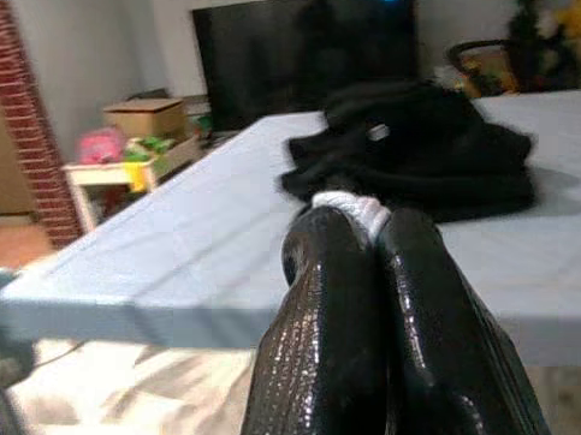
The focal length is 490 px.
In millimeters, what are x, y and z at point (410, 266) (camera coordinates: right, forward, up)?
(18, 71, -7)

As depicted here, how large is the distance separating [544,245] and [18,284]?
406 mm

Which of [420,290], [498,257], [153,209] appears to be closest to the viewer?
[420,290]

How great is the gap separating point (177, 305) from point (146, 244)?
12.3 cm

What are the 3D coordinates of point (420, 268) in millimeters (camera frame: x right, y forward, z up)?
(19, 70, -7)

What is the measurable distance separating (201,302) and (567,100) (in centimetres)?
74.9

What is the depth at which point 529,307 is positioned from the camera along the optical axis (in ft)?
0.908

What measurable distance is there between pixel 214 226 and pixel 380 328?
40.6 centimetres

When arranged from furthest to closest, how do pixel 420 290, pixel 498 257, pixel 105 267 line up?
pixel 105 267, pixel 498 257, pixel 420 290

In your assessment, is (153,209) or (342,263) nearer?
(342,263)

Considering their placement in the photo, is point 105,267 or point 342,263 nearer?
point 342,263

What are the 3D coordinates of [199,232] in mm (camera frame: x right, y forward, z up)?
(-83, 455, -14)

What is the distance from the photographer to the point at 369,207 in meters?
0.097

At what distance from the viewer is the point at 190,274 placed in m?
0.373

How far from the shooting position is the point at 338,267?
7.0 centimetres

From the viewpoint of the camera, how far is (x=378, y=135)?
0.451m

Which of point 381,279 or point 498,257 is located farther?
point 498,257

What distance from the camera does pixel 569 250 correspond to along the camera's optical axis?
1.096 ft

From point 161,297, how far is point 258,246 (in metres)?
0.090

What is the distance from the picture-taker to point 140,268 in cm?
39.9

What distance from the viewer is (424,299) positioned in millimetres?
65

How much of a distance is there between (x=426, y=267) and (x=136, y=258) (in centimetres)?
37.9

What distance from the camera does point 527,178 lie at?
42.5 cm
